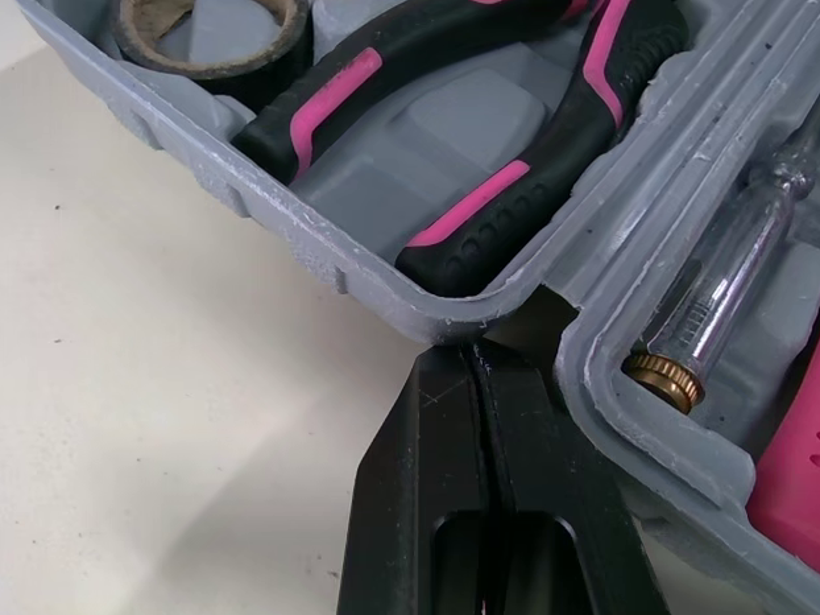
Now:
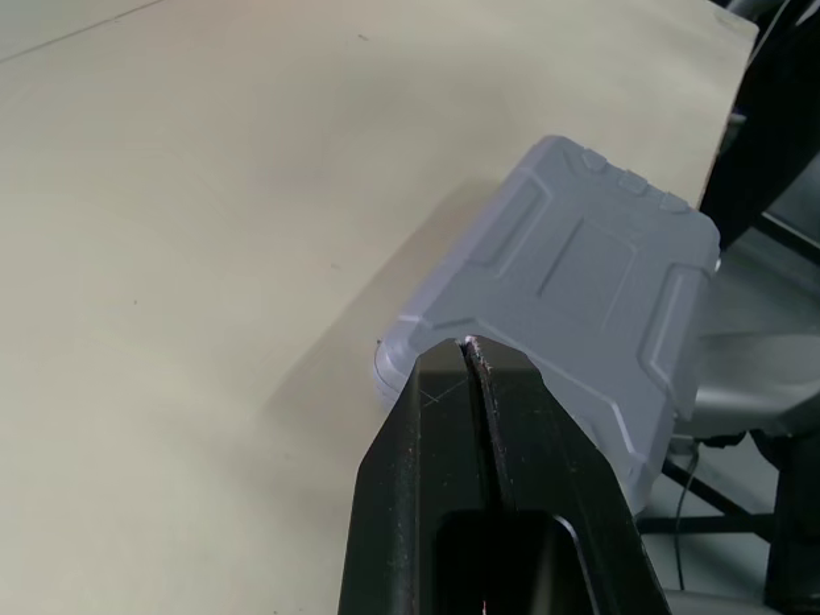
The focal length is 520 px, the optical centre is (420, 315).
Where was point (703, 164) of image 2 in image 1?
out of view
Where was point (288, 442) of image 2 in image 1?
[317, 561]
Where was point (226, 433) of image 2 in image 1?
[175, 530]
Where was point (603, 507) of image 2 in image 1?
on the gripper
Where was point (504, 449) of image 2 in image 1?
on the gripper
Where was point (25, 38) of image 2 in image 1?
out of view
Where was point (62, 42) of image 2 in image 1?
out of view
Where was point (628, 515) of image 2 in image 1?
on the gripper
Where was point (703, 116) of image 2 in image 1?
out of view
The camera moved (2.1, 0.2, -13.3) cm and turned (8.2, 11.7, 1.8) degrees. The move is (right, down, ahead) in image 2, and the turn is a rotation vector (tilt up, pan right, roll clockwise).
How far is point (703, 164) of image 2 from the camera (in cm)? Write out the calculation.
In image 1: out of view, so can't triangulate
Depth by eye ≈ 41.9 cm
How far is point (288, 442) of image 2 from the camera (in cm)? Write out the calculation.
In image 1: (317, 561)
Lens distortion: small
Corrected for the turn = (317, 561) rotated by (-8.2, -11.7, -1.8) degrees = (196, 686)
Disparity in y = 686 - 442 = 244 px
Pixels from centre = 686 - 315 = 371 px
Depth = (focal length × move down - pixels from centre × move ahead) / disparity = (520 × 0.2 - 371 × (-13.3)) / 244 = (104 - (-4934.3)) / 244 = 5038.3 / 244 = 20.6 cm
